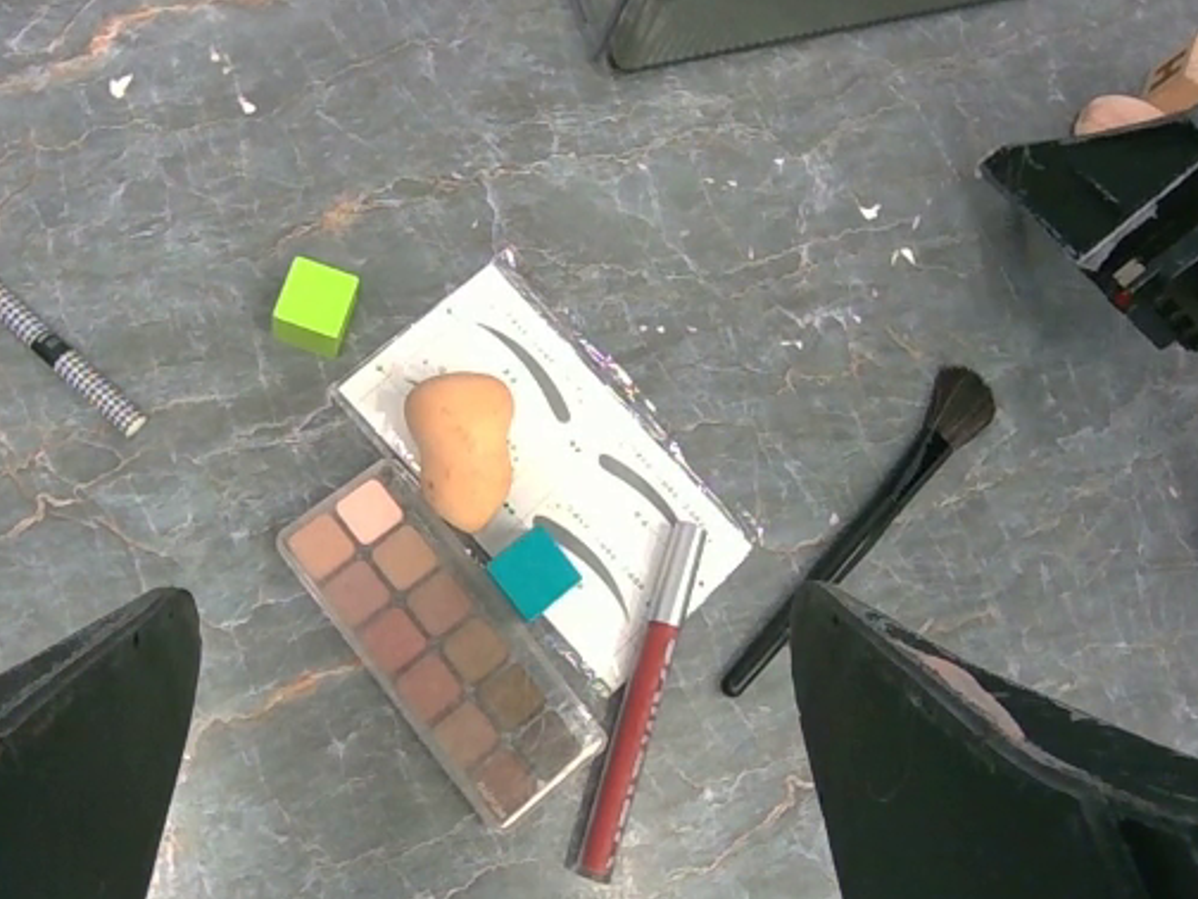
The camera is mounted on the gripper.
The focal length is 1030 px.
Which image direction, right or left, takes a centred tool away from the black brush at column 959, row 415? -> Left.
If the long brown eyeshadow palette at column 462, row 667 and the black brush at column 959, row 415 were swept leftward together in the camera's view, which of the long brown eyeshadow palette at column 462, row 667 or the black brush at column 959, row 415 would be at the back, liable to be bumped from behind? -> The black brush.
